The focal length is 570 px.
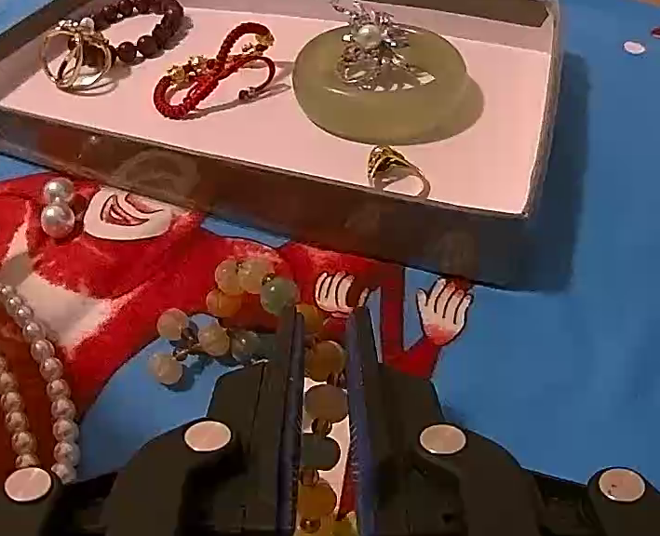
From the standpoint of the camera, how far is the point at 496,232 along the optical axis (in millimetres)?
163

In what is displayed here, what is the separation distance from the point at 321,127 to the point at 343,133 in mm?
11

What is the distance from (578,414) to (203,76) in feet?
0.729

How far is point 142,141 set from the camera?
19.1cm

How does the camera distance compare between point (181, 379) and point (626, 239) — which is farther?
point (626, 239)

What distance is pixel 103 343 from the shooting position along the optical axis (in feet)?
0.567

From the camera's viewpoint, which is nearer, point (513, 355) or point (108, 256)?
point (513, 355)

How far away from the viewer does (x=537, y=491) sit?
74 millimetres

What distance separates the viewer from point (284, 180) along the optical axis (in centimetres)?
17.9

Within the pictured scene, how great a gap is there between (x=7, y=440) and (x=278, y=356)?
0.103 metres

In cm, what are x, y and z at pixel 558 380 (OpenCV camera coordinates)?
(6.6, 3.4, 15.6)

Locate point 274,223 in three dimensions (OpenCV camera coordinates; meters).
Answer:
(-0.019, -0.015, 0.198)

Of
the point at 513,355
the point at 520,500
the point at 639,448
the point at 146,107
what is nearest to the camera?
the point at 520,500

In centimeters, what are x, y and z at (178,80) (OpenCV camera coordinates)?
(-7.6, -9.2, 26.6)

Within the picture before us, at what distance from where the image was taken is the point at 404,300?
0.590ft

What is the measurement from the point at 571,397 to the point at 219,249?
0.408 feet

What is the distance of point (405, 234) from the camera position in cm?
17.7

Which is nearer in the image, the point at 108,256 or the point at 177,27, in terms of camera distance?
the point at 108,256

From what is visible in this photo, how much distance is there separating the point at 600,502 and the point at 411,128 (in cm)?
18.0

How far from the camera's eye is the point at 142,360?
169 millimetres

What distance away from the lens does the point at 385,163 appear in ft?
0.705

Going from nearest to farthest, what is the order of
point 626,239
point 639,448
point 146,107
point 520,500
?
point 520,500 → point 639,448 → point 626,239 → point 146,107

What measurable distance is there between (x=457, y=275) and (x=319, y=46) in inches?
5.35
